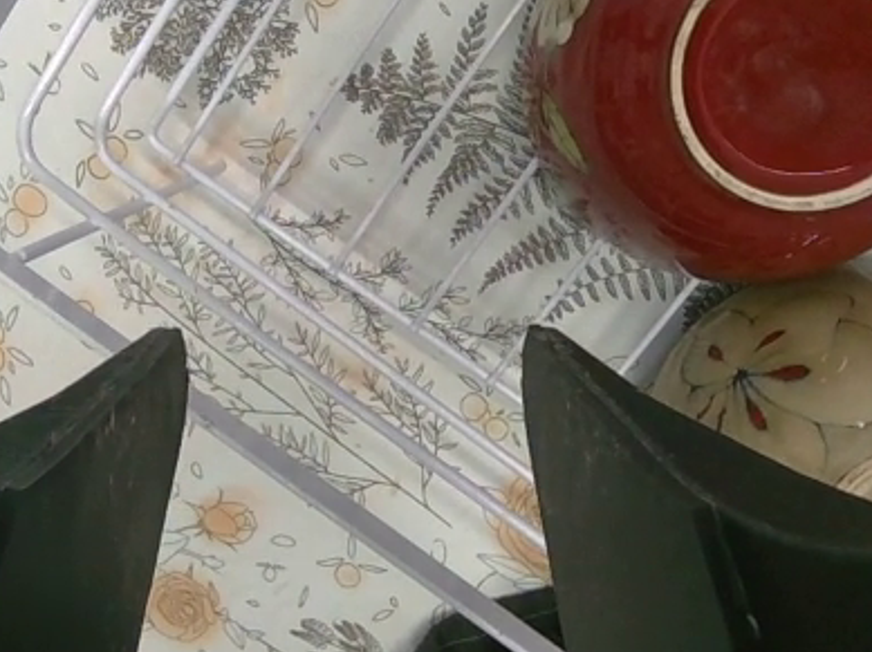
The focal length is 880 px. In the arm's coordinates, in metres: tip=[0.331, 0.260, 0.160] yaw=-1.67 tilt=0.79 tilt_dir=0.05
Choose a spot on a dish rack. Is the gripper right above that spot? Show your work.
Dish rack: pixel (422, 337)
Going straight down, the gripper lands at: (425, 251)
Gap right in the image ≈ -0.001 m
Gap up in the image ≈ -0.029 m
Image right, in the arm's axes = (cos(yaw), sin(yaw)) = (cos(-1.67), sin(-1.67)) = (-0.099, -0.995)
Image up, in the arm's axes = (-sin(yaw), cos(yaw)) = (0.995, -0.099)
Move = gap right × image right + gap up × image up = -0.001 × (-0.099, -0.995) + (-0.029) × (0.995, -0.099) = (-0.029, 0.004) m
New position = tip + move = (0.331, 0.260) + (-0.029, 0.004) = (0.302, 0.264) m
Distance to move = √((-0.029)² + 0.004²) = 0.029 m
Lined up (within 0.02 m)? 0.029 ≥ 0.02, so no
